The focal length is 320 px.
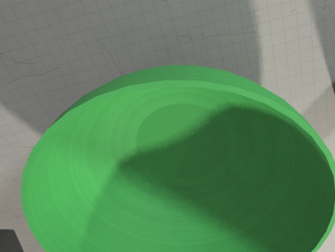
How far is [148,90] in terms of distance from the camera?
8.40 inches

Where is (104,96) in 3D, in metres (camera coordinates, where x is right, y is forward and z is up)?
(-0.028, 0.143, 0.013)

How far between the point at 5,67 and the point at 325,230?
0.234 metres

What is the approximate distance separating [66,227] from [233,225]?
12.8 centimetres

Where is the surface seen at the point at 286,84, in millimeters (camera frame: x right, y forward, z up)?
(85, 221, 30)

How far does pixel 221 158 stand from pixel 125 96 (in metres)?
0.095

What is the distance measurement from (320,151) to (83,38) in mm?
160

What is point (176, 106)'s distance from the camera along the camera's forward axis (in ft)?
0.758

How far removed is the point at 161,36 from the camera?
20.7 centimetres

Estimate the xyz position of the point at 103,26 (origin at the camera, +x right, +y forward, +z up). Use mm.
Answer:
(-41, 206, 63)

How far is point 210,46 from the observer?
0.209m

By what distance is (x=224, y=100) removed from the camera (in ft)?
0.727

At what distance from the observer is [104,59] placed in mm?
218

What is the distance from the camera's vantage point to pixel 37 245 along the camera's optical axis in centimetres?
33.3

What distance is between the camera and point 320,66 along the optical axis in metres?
0.213

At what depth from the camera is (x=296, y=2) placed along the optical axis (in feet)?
0.626
